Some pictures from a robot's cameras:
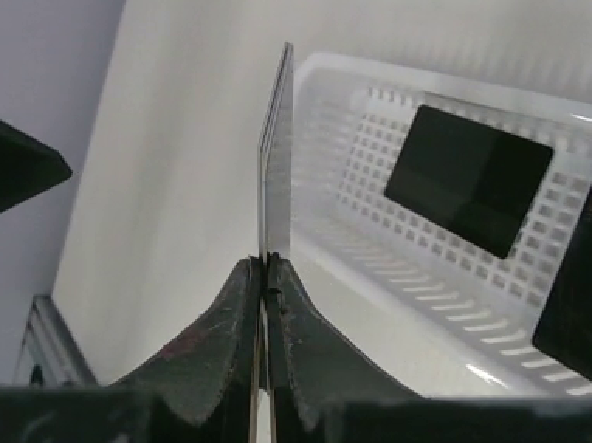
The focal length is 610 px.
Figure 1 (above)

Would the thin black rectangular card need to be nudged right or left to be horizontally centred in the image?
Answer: left
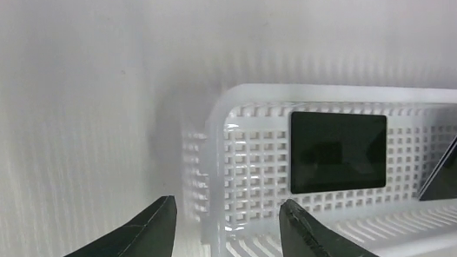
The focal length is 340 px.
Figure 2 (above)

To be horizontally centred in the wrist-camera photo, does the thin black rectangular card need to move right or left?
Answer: left
